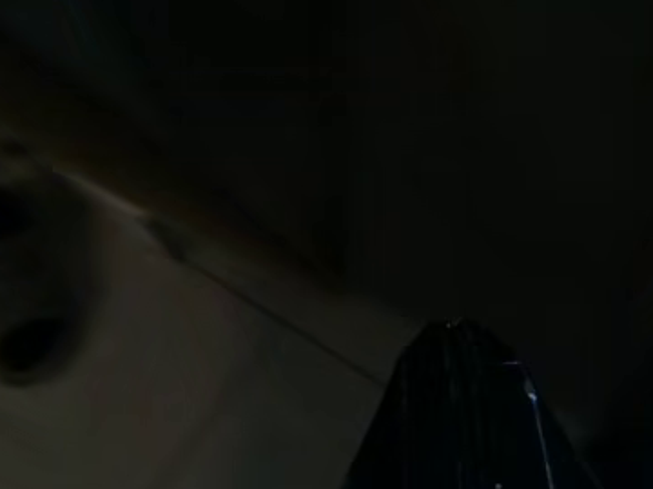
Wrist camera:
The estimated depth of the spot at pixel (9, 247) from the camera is 87 centimetres.
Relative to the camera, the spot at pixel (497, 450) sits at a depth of 7 centimetres.
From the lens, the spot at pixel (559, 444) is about 8 centimetres away.
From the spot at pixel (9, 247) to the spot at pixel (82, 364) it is 16 centimetres.
